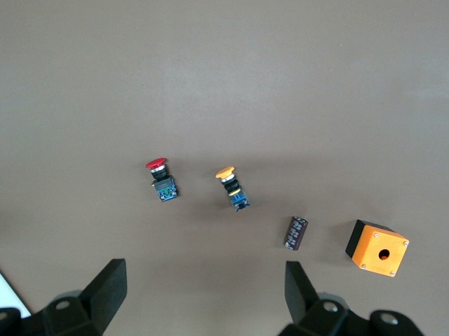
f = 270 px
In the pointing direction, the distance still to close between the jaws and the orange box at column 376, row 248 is 0.318 m.
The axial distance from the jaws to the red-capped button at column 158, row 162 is 0.341 m.
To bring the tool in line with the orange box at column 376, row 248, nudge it right.
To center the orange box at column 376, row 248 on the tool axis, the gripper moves 0.291 m to the right and 0.124 m down.
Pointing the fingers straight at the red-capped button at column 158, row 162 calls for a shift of 0.111 m to the left and 0.032 m up.
